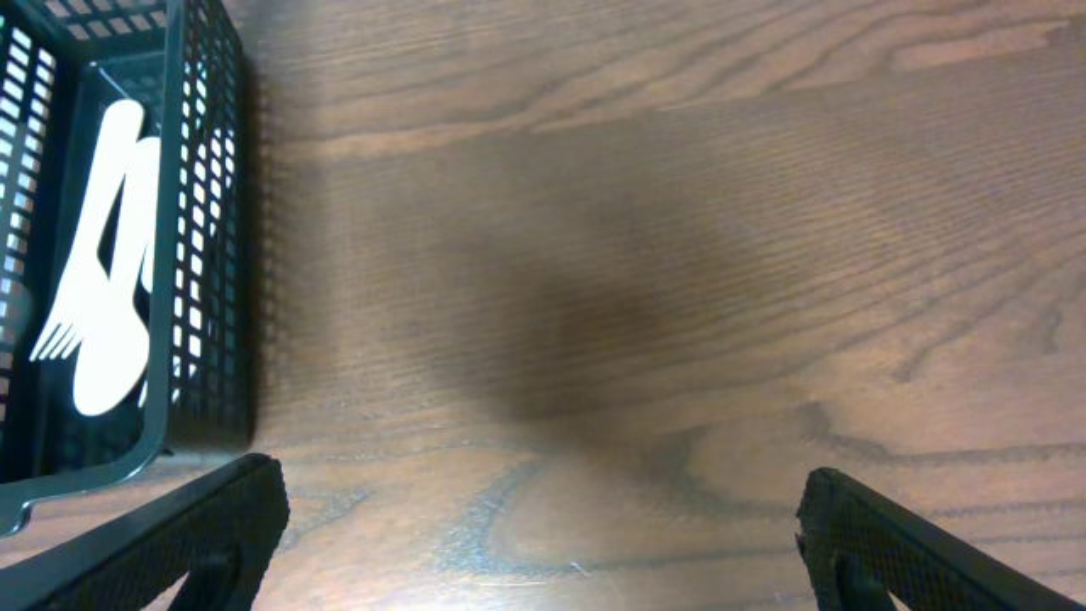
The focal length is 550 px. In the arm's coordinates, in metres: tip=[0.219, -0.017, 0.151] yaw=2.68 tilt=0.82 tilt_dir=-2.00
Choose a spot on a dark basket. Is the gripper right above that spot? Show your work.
Dark basket: pixel (204, 102)
Where the gripper would land: (552, 519)
Gap right in the picture ≈ -0.170 m
Gap up in the picture ≈ 0.189 m
Picture right, in the arm's axes = (cos(yaw), sin(yaw)) = (cos(2.68), sin(2.68)) = (-0.895, 0.445)
Picture up, in the arm's axes = (-sin(yaw), cos(yaw)) = (-0.445, -0.895)
Move = gap right × picture right + gap up × picture up = -0.170 × (-0.895, 0.445) + 0.189 × (-0.445, -0.895) = (0.068, -0.245) m
Target = tip + move = (0.219, -0.017) + (0.068, -0.245) = (0.287, -0.262) m
Distance to move = √(0.068² + (-0.245)²) = 0.254 m
Lined up (within 0.02 m)? 0.254 ≥ 0.02, so no
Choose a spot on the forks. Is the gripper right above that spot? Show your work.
Forks: pixel (78, 279)
Where the gripper would land: (552, 519)
Gap right in the picture ≈ -0.250 m
Gap up in the picture ≈ 0.117 m
Picture right, in the arm's axes = (cos(yaw), sin(yaw)) = (cos(2.68), sin(2.68)) = (-0.895, 0.445)
Picture up, in the arm's axes = (-sin(yaw), cos(yaw)) = (-0.445, -0.895)
Move = gap right × picture right + gap up × picture up = -0.250 × (-0.895, 0.445) + 0.117 × (-0.445, -0.895) = (0.172, -0.216) m
Target = tip + move = (0.219, -0.017) + (0.172, -0.216) = (0.391, -0.233) m
Distance to move = √(0.172² + (-0.216)²) = 0.276 m
Lined up (within 0.02 m)? 0.276 ≥ 0.02, so no
